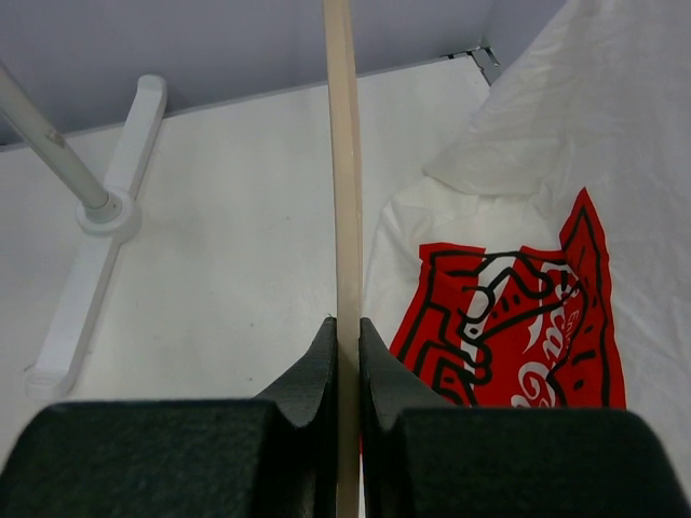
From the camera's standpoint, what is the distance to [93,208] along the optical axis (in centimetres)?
41.3

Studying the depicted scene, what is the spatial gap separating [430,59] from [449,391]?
46.1 cm

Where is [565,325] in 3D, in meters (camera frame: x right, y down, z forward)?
(0.179, 0.051, 0.358)

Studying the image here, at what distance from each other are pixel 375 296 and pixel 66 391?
29.9cm

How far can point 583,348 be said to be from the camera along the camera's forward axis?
1.002 feet

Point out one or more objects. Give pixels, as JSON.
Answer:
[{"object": "hanger", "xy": [343, 162]}]

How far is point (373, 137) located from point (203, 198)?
0.702ft

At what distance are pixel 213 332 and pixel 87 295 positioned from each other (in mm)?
123

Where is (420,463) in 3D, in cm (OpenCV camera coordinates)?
(0.5, 1.5, 3.2)

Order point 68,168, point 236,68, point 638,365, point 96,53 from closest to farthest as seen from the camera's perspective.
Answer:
point 638,365, point 68,168, point 96,53, point 236,68

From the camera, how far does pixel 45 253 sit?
0.437 meters

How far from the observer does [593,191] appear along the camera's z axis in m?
0.320

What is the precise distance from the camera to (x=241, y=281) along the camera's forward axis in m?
0.439

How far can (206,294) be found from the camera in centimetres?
43.1

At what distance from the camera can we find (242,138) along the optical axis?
1.676ft

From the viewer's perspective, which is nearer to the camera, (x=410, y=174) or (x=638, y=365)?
(x=638, y=365)

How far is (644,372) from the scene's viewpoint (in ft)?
0.817

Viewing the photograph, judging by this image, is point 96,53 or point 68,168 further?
point 96,53
